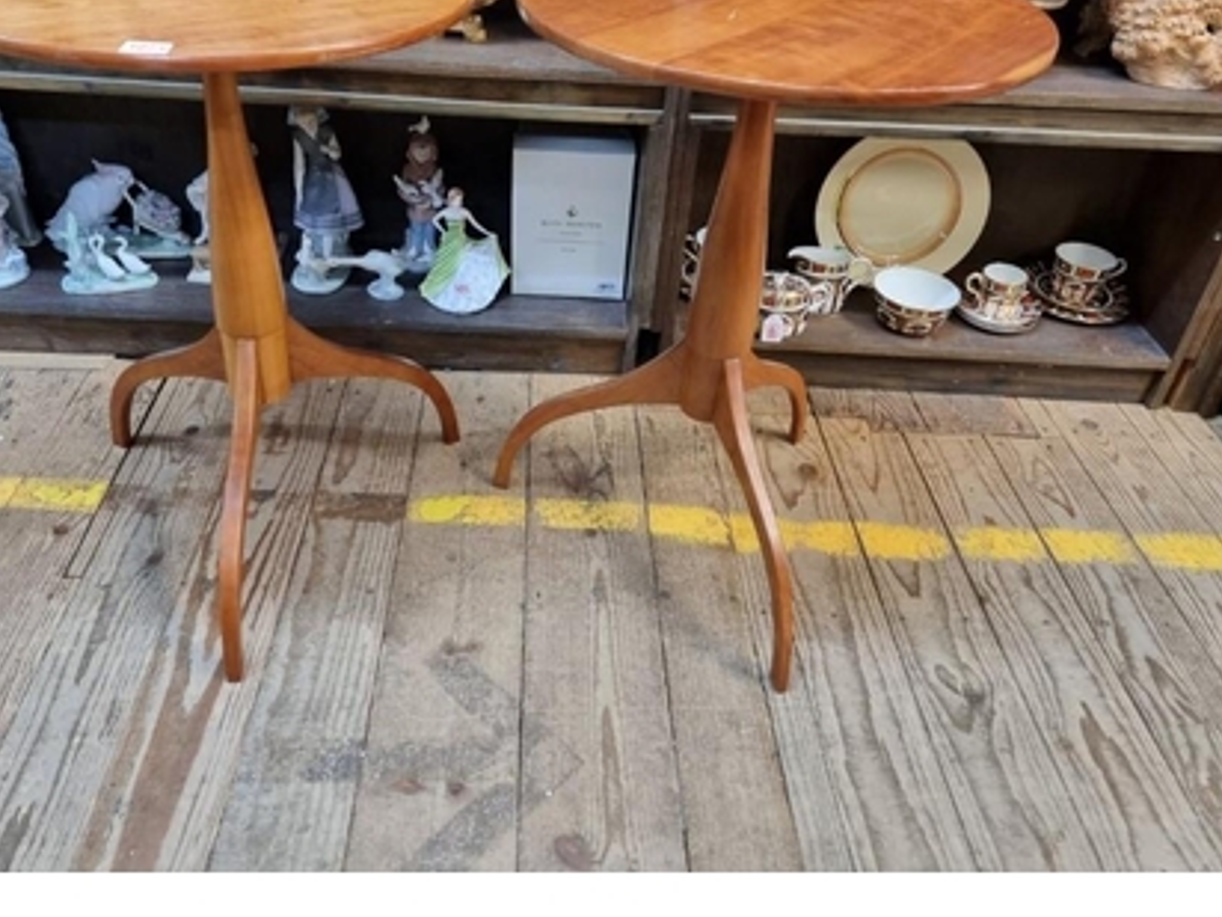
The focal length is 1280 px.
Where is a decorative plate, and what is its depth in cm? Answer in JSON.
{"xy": [906, 200], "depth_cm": 200.7}
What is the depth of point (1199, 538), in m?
1.701
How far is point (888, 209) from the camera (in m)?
2.015
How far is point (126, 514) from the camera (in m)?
1.665
